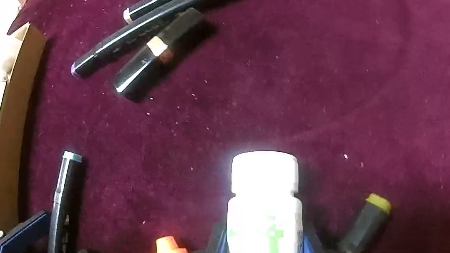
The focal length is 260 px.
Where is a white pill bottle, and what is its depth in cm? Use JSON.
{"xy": [265, 226], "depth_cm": 9.4}
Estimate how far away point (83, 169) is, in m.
0.151
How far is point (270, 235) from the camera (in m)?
0.093
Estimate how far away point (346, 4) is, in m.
0.153
